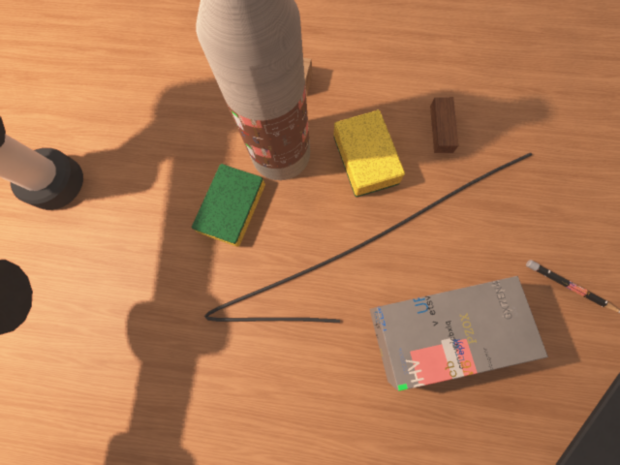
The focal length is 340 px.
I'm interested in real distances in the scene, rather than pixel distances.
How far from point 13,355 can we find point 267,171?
0.415 meters

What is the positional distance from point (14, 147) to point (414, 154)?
519mm

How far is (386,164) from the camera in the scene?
1.515 ft

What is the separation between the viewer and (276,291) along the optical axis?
0.462 m

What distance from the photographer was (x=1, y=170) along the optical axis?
1.359 feet

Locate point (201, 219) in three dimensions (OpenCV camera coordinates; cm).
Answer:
(-14.7, -1.8, 46.5)

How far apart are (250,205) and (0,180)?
15.42 inches

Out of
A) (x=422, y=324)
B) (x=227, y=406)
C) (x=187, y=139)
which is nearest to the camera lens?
(x=422, y=324)

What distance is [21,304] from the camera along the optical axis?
31.5 centimetres

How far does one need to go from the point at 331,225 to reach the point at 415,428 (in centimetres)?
27.3

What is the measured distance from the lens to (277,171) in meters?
0.473

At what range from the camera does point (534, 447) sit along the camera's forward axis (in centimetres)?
40.5

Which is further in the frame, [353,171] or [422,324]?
[353,171]

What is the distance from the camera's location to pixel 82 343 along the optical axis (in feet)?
1.490

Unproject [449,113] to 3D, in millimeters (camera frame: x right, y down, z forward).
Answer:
(202, -171, 495)

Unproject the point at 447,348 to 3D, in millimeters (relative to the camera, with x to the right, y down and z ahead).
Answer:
(150, 127, 377)

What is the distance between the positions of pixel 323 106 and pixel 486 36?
0.290 meters

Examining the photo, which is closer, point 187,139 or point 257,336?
point 257,336

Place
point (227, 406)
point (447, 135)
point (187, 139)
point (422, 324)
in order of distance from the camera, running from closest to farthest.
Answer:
point (422, 324) < point (227, 406) < point (447, 135) < point (187, 139)

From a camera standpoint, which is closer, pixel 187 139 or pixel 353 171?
pixel 353 171

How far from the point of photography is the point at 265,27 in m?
0.261

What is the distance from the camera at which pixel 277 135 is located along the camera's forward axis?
15.07 inches

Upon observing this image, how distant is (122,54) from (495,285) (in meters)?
0.655
